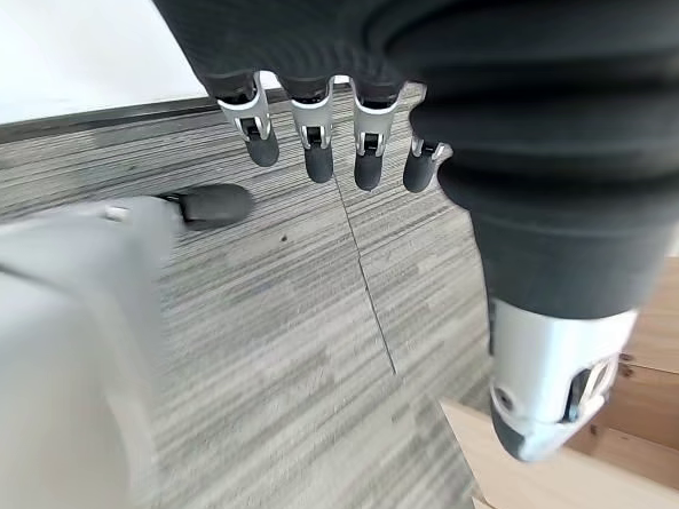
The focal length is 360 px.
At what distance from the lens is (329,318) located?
0.71 meters

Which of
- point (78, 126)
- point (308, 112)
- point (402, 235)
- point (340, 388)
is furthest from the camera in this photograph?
point (402, 235)

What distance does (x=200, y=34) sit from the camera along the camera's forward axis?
0.246 feet

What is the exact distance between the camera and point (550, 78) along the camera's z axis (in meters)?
0.05

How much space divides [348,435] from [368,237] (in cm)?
41.9

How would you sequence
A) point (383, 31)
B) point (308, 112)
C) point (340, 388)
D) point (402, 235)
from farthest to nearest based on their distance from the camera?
point (402, 235) → point (340, 388) → point (308, 112) → point (383, 31)

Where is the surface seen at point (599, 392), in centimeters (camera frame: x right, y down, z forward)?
(5.1, 2.7, 6.9)

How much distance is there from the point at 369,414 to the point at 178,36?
2.626 ft

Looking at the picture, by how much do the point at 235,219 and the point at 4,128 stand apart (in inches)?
11.78

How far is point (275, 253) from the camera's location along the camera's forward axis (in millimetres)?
653

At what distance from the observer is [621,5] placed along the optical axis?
40 millimetres

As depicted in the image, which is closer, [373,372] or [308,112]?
[308,112]

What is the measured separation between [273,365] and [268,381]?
0.03 m

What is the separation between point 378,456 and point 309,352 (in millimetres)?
310

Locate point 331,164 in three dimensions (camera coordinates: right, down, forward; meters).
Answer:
(-0.004, -0.049, 0.198)

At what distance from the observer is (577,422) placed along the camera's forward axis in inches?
2.87

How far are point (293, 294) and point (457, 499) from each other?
762 mm

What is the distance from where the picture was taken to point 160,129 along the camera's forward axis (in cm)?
55.5

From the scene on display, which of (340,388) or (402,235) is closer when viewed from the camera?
(340,388)

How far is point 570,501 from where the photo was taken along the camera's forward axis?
0.68 meters

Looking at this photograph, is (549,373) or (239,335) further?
(239,335)

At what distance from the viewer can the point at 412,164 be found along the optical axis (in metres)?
0.17

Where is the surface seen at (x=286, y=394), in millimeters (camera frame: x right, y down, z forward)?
(-98, 260, 656)
